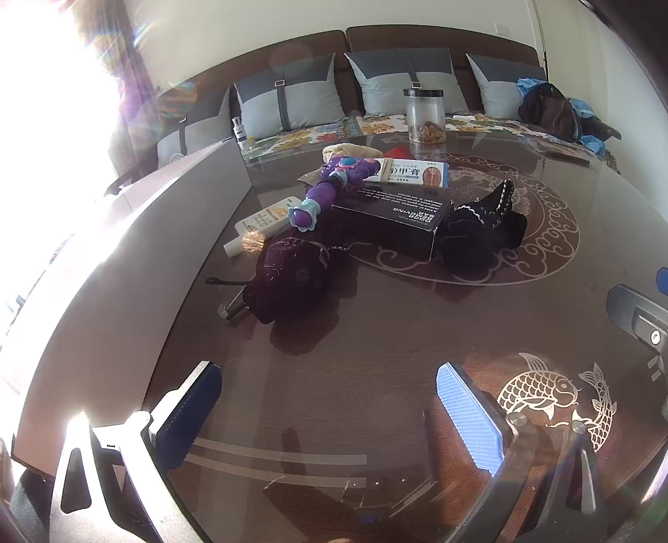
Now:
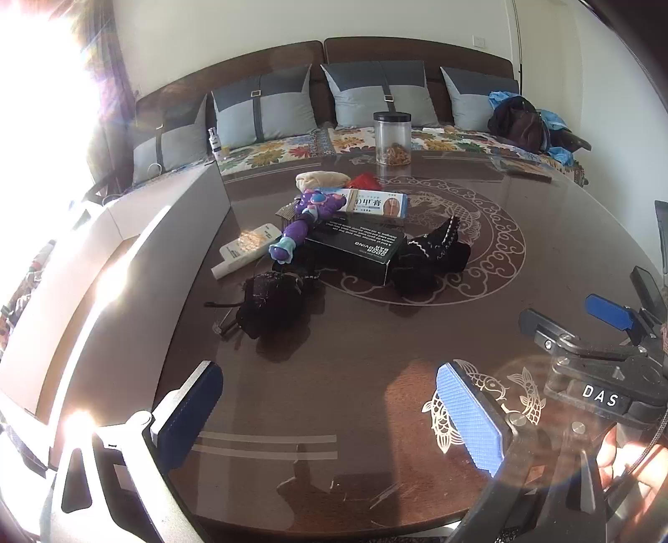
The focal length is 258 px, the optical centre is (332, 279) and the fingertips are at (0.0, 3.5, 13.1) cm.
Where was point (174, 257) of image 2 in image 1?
[180, 232]
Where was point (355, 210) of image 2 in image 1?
[390, 180]
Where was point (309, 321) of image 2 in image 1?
[337, 305]
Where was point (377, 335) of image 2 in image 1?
[423, 321]
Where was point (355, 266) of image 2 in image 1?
[394, 239]
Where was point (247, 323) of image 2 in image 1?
[256, 302]
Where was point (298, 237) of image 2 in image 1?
[323, 200]
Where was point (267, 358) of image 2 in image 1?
[283, 349]
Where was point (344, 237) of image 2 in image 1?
[380, 203]
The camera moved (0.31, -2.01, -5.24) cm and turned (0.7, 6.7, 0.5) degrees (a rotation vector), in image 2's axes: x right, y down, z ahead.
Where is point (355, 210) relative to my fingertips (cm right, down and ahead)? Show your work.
In image 1: (390, 180)
Lens distortion: too large to triangulate
Depth ≈ 35.1 cm
Right of the camera ≈ 3.2 cm
Down from the camera ≈ -9.7 cm
From the fingertips = (right, down, depth) − fingertips = (3.2, -9.7, 35.1) − (0.0, 3.5, 13.1) = (3.2, -13.2, 22.0) cm
Between the fingers? no
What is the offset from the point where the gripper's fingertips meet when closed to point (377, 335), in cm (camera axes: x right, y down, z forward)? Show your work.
In image 1: (423, 321)
Lens distortion: too large to triangulate
Depth ≈ 23.0 cm
Right of the camera ≈ 4.2 cm
Down from the camera ≈ 5.1 cm
From the fingertips = (right, down, depth) − fingertips = (4.2, 5.1, 23.0) − (0.0, 3.5, 13.1) = (4.2, 1.6, 9.9) cm
Between the fingers? no
